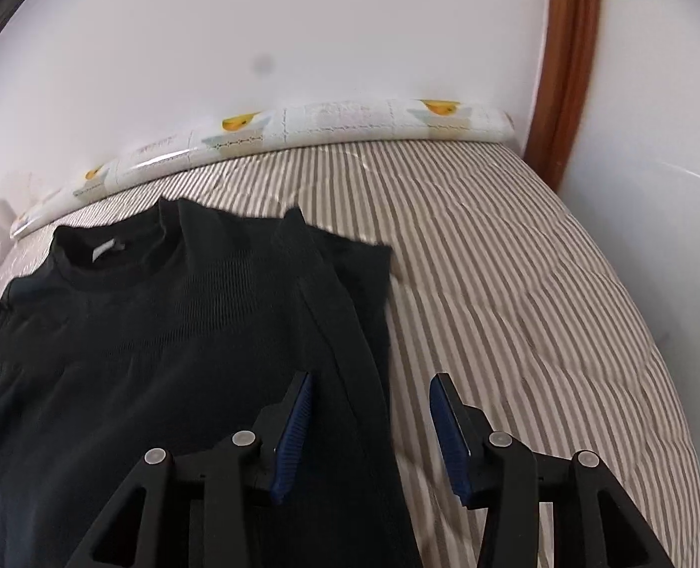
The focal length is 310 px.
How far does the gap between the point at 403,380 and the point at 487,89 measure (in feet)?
1.27

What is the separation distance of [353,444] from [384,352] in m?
0.05

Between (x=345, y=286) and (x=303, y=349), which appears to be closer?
(x=303, y=349)

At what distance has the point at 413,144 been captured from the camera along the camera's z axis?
328 millimetres

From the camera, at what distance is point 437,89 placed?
1.066 ft

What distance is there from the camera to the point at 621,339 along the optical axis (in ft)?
0.49

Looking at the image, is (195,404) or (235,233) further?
(235,233)

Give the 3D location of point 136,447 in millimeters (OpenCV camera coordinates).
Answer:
(-109, 79, 111)

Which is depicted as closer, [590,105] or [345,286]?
[345,286]

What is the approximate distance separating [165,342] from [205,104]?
310 millimetres

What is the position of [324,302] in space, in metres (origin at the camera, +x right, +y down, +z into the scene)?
(-0.013, 0.009, 0.160)

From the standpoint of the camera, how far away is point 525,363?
0.15 meters

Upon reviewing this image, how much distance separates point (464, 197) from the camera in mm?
255

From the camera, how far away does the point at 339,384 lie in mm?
135

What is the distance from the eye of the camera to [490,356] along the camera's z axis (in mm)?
154

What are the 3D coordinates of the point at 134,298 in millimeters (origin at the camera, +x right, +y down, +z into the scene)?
(-153, 8, 180)

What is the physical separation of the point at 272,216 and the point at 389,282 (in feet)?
0.36

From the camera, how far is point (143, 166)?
30.6cm

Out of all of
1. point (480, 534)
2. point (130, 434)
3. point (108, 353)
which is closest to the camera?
point (480, 534)

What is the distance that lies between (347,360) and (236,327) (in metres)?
0.06

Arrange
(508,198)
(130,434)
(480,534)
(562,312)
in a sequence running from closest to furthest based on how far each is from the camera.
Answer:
(480,534) < (130,434) < (562,312) < (508,198)

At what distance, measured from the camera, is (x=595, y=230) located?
316mm

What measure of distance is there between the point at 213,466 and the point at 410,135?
35.2cm
